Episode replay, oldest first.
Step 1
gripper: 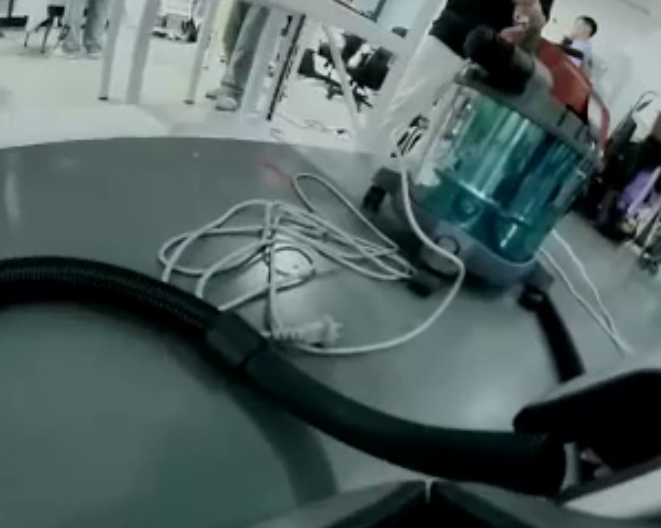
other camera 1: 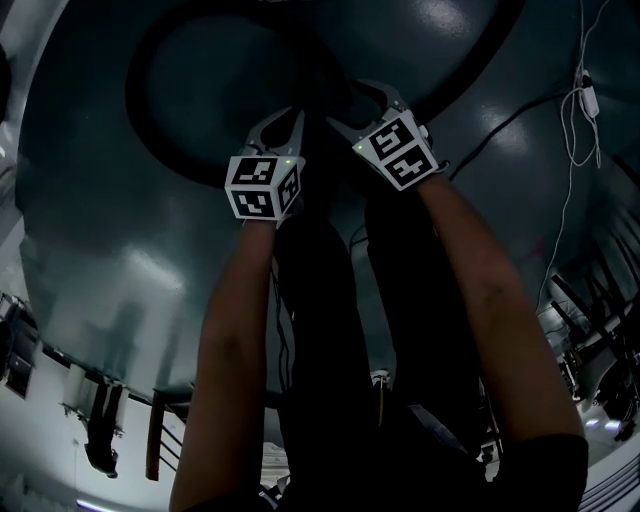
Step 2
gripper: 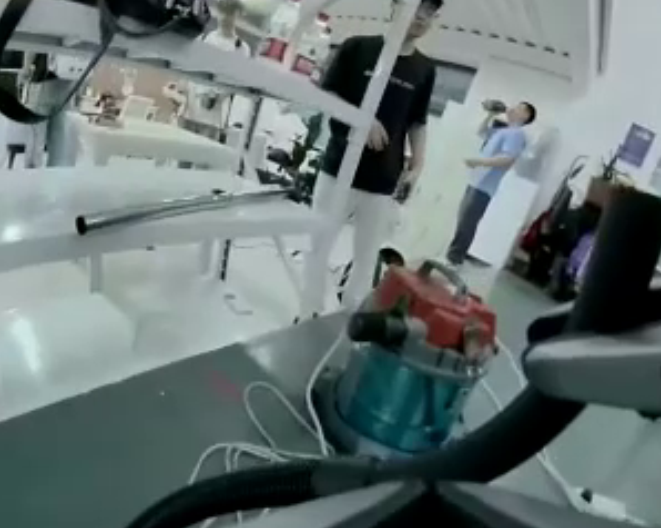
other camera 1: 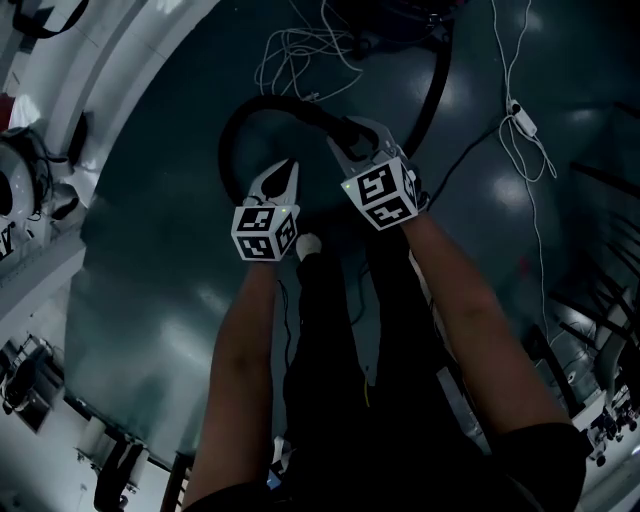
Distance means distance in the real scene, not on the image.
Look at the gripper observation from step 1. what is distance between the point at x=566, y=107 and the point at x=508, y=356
Approx. 0.40m.
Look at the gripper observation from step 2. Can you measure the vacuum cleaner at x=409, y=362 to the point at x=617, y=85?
Approx. 4.46m.
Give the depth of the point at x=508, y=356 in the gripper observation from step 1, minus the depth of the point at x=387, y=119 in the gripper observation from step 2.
-0.98m.
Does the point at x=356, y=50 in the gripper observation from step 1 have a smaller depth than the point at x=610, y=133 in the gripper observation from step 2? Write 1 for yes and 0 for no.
0
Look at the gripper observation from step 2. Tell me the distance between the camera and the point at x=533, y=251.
Approx. 3.33m.
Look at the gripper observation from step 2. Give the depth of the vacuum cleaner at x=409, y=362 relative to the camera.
Approx. 0.57m.
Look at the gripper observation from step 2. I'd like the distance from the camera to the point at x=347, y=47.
Approx. 1.37m.
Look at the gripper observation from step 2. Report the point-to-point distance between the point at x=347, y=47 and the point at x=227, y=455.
Approx. 1.53m.
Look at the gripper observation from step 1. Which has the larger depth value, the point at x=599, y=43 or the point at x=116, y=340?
The point at x=599, y=43.
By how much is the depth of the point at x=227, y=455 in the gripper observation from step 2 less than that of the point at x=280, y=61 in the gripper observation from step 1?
0.74m.
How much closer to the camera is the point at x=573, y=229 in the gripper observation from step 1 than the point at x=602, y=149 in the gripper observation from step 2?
1.16m.
